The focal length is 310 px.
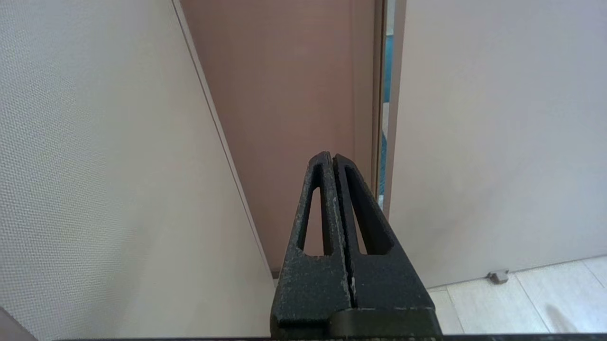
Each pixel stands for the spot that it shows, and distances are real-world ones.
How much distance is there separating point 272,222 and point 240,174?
19.5 centimetres

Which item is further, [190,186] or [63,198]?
[190,186]

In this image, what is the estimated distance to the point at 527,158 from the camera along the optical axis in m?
0.59

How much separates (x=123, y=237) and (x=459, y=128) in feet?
1.74

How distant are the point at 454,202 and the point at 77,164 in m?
0.66

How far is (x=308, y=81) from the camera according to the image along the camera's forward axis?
0.61 meters

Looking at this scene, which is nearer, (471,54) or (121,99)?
(121,99)

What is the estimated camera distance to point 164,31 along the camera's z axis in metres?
0.38

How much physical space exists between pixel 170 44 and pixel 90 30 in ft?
0.50

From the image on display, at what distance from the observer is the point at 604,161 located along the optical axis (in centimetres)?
61.1

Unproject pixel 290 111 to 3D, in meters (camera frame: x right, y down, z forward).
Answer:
(-0.027, -0.135, 0.656)

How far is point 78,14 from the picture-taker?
0.23 meters

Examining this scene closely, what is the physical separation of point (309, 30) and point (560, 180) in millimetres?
601

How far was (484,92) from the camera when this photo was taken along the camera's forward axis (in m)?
0.50

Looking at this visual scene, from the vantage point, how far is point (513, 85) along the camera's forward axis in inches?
19.37

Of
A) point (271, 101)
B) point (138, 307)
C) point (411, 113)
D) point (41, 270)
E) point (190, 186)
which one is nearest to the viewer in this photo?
point (41, 270)

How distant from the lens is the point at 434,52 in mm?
453

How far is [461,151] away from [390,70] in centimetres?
20.3

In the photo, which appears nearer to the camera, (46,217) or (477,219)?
(46,217)

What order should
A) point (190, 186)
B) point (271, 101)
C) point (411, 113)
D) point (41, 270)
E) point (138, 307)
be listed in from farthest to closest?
point (271, 101)
point (411, 113)
point (190, 186)
point (138, 307)
point (41, 270)

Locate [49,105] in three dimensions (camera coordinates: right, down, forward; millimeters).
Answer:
(-165, -45, 198)

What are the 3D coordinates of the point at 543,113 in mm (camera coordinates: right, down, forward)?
(418, -107, 529)

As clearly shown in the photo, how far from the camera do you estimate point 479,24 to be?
42.9cm
